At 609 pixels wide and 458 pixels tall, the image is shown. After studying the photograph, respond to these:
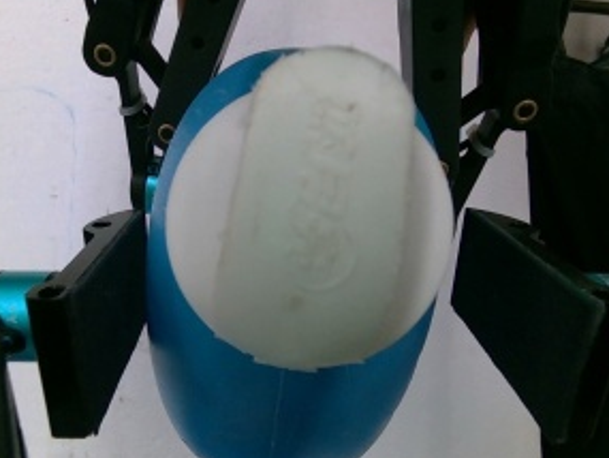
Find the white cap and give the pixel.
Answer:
[302,202]

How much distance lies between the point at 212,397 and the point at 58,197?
0.266 meters

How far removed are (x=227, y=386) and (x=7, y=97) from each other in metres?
0.315

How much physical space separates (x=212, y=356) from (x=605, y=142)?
426 mm

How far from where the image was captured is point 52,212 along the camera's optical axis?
294mm

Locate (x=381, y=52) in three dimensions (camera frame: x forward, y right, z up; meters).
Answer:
(0.316, 0.051, 0.118)

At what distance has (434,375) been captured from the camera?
29.9cm

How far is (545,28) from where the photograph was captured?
0.353 feet

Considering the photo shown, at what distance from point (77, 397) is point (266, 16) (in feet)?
0.981

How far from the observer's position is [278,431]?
8.0 centimetres

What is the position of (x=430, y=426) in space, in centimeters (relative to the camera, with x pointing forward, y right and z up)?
(29.6, 7.8, -12.3)

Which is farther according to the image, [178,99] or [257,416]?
[178,99]

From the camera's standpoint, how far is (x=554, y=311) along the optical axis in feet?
0.250

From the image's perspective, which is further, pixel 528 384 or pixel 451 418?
pixel 451 418

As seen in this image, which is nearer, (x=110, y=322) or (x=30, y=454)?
(x=110, y=322)

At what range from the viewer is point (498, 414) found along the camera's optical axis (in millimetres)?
299

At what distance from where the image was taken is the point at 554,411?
78 mm

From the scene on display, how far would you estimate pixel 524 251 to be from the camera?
0.084 m
